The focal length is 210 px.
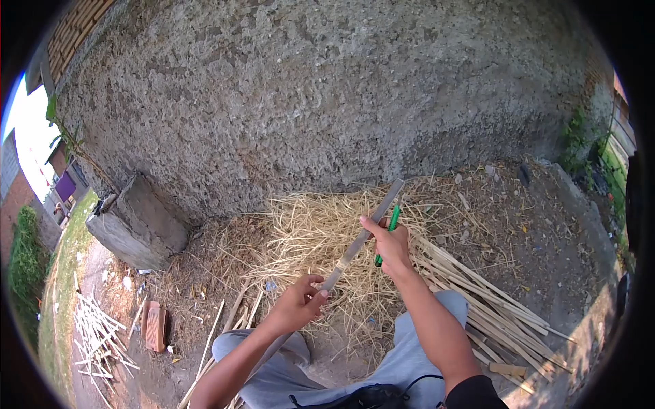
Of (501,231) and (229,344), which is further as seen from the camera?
(501,231)

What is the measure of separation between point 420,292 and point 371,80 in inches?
29.64

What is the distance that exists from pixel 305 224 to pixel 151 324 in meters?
1.18

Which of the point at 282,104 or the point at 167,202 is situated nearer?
the point at 282,104

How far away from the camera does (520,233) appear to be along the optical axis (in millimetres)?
793

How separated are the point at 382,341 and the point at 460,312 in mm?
501

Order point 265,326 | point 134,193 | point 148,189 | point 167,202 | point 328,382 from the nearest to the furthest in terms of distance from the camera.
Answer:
point 265,326, point 328,382, point 134,193, point 148,189, point 167,202

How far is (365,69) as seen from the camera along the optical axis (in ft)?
2.21

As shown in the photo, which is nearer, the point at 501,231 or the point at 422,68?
the point at 422,68

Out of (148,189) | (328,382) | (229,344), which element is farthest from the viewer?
(148,189)

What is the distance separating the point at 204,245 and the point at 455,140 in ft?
5.08

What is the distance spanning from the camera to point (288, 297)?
1.085 ft

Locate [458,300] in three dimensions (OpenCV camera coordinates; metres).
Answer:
(0.295, 0.204, 0.346)

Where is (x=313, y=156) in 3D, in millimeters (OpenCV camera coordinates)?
(-31, -224, 968)

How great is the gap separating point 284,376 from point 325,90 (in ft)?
3.04

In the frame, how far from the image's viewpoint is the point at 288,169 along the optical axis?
1.00 m

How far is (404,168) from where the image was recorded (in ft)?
3.47

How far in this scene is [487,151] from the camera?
39.41 inches

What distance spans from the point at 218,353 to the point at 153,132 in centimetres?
94.7

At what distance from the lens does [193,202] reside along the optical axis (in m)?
1.06

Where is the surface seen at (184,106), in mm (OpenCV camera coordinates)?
(-571, -414, 680)

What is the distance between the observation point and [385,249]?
372mm

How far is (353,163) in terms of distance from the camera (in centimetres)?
101.4
